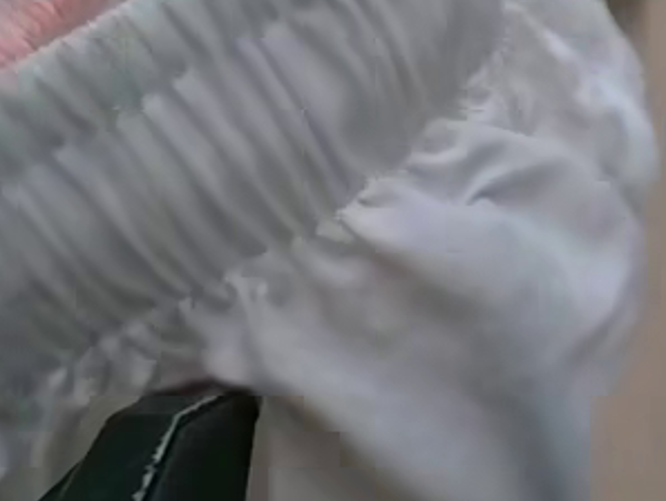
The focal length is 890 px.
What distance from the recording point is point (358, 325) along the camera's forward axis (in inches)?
3.61

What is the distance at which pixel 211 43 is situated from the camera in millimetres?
86

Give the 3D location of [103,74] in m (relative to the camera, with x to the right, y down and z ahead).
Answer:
(-0.020, -0.015, 0.084)

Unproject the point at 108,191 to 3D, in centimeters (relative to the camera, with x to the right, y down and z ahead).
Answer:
(-2.1, -0.5, 8.7)

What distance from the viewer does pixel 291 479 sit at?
9.5cm

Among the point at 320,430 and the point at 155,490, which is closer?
the point at 155,490

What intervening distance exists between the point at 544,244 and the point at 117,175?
0.045m

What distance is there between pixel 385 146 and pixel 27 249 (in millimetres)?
38

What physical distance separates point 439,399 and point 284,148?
30mm

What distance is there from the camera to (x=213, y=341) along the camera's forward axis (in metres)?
0.092

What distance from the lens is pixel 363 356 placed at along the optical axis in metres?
0.092

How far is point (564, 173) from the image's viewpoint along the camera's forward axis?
101 mm

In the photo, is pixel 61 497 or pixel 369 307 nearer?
pixel 61 497

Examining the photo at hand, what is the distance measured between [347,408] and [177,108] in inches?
1.32

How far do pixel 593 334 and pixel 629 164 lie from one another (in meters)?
0.029

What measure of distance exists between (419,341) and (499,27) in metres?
0.044

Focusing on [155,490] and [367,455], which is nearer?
[155,490]

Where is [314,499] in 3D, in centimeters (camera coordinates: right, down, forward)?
(-0.2, 2.7, 9.5)

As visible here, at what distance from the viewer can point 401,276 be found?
0.089 meters

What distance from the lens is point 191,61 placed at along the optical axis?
87 millimetres

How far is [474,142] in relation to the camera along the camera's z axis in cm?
9.9
